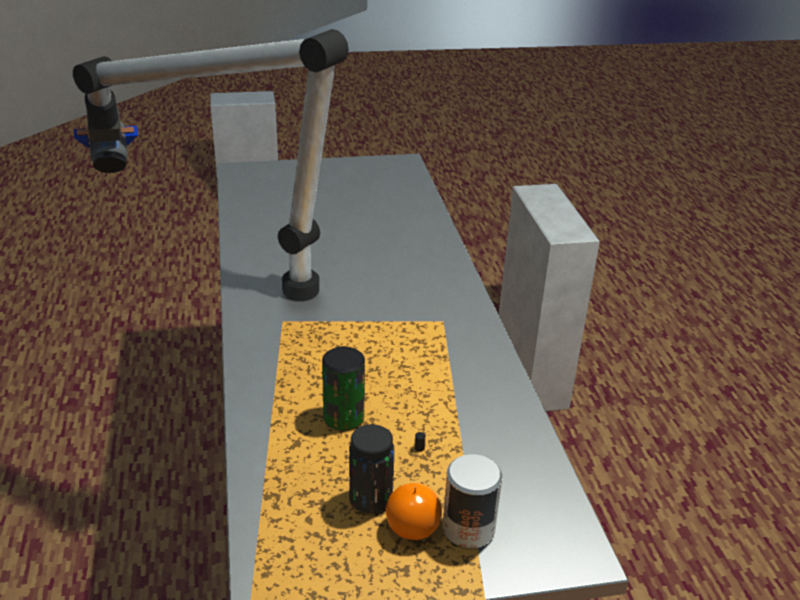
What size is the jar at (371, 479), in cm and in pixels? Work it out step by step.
Physical span ~ 12.6 cm
Opposite edges: (371, 424), (371, 512)
Apparent span = 512 - 424 = 88 px
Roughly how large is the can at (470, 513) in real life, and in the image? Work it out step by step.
Physical span ~ 12.6 cm
Opposite edges: (468, 547), (476, 455)
Apparent span = sqrt((476 - 468)**2 + (547 - 455)**2) = 92 px
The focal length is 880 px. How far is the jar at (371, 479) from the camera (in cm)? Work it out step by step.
Distance from the camera = focal length * physical span / apparent span = 880 * 12.6 / 88 = 126.0 cm
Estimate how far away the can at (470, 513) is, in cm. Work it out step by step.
Distance from the camera = focal length * physical span / apparent span = 880 * 12.6 / 92 = 120.5 cm
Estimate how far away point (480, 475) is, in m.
1.156
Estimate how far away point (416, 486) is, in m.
1.192
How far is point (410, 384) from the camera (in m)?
1.484
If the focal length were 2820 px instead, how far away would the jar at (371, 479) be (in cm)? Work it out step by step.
Distance from the camera = focal length * physical span / apparent span = 2820 * 12.6 / 88 = 403.8 cm
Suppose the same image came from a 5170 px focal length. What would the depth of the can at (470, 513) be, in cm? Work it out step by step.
Distance from the camera = focal length * physical span / apparent span = 5170 * 12.6 / 92 = 708.1 cm
